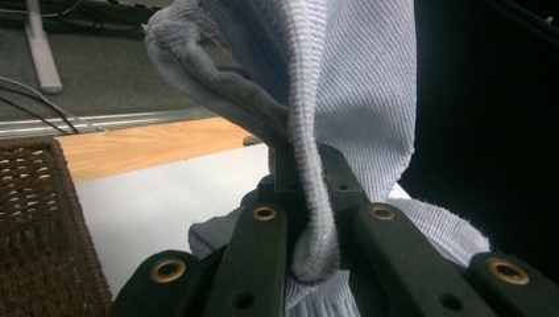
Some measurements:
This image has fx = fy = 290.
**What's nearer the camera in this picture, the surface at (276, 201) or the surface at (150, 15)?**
The surface at (276, 201)

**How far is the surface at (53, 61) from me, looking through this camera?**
49 inches

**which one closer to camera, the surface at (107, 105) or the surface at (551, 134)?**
The surface at (551, 134)

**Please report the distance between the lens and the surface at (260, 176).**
18 inches

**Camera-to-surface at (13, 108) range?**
42 inches

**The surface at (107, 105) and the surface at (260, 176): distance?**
44 inches

